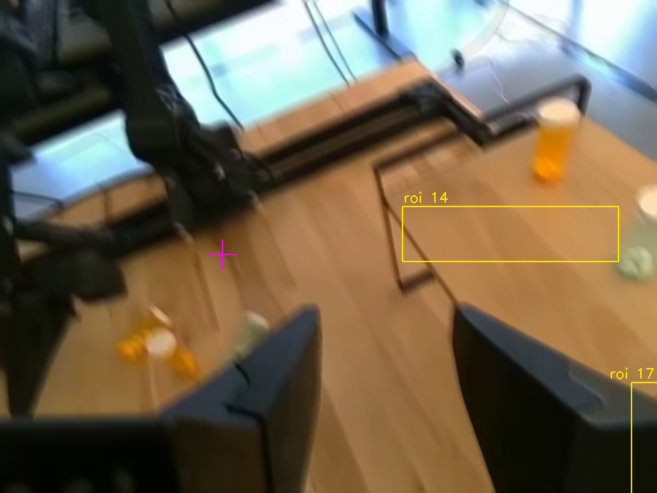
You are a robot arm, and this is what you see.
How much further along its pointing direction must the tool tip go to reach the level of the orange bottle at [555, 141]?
23.8 centimetres
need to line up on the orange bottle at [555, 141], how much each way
Right 14.0 centimetres, up 1.4 centimetres
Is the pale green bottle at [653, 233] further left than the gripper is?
No
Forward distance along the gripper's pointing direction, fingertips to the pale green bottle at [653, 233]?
14.7 centimetres
